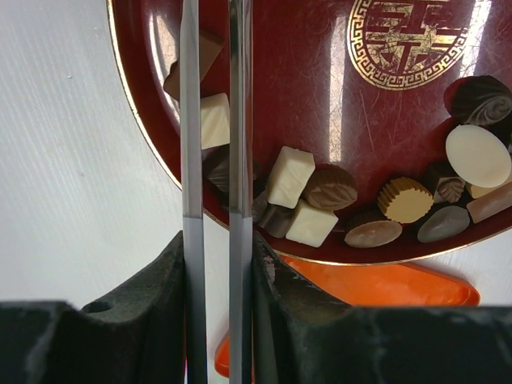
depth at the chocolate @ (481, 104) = 7.5in.
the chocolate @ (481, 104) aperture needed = 1.1in.
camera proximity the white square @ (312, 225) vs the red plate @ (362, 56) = The red plate.
